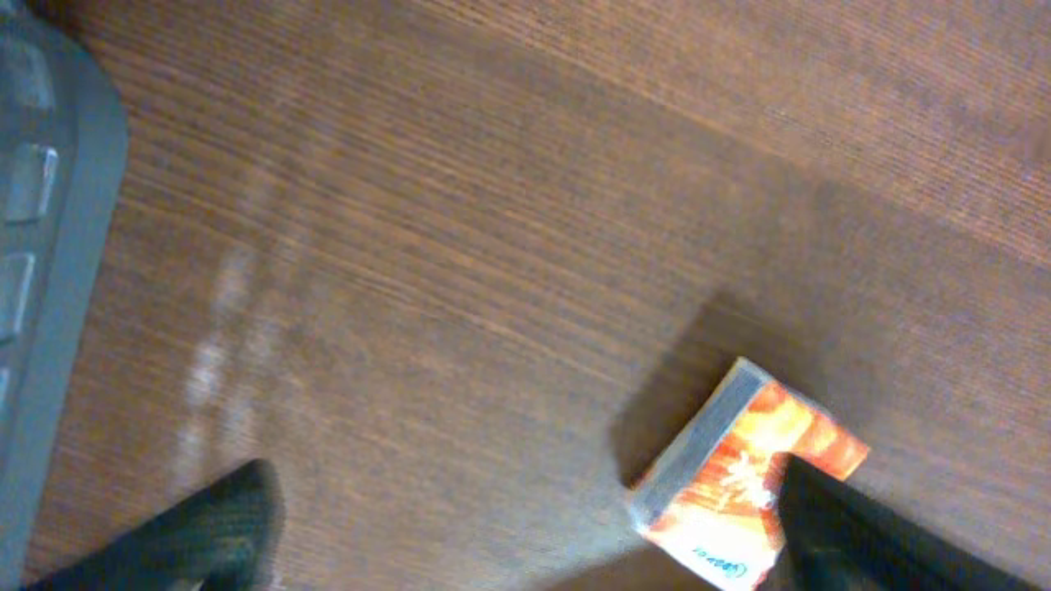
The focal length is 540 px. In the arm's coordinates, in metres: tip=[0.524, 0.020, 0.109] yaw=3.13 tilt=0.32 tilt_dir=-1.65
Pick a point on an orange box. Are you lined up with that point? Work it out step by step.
Orange box: at (702, 499)
Spot straight below the gripper: (518, 343)
Offset right in the image: about 0.065 m
Offset up in the image: about -0.049 m
Image right, in the arm's axes = (cos(yaw), sin(yaw)) = (cos(3.13), sin(3.13)) = (-1.000, 0.012)
Image up, in the arm's axes = (-sin(yaw), cos(yaw)) = (-0.012, -1.000)
Move = offset right * image right + offset up * image up = 0.065 * (-1.000, 0.012) + (-0.049) * (-0.012, -1.000) = (-0.064, 0.050) m
Goal = tip + move = (0.524, 0.020) + (-0.064, 0.050) = (0.460, 0.070) m
Length of the move = sqrt((-0.064)^2 + 0.050^2) = 0.081 m
Lined up (within 0.02 m)? 0.081 >= 0.02, so no
